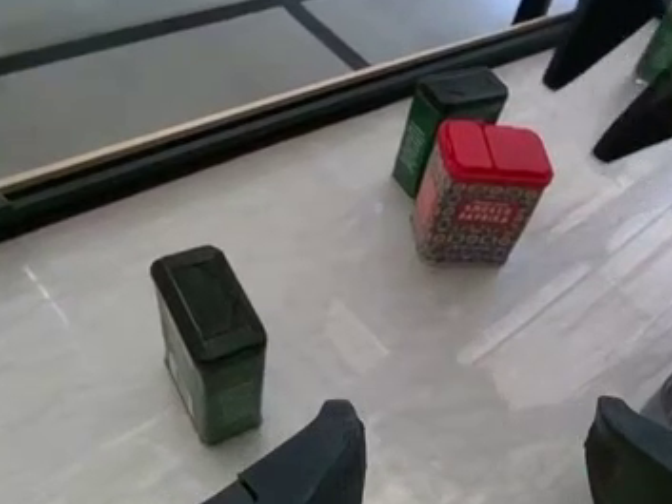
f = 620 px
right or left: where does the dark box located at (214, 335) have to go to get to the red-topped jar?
right

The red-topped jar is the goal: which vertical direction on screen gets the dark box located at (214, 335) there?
up

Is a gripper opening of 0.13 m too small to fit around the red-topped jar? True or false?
false

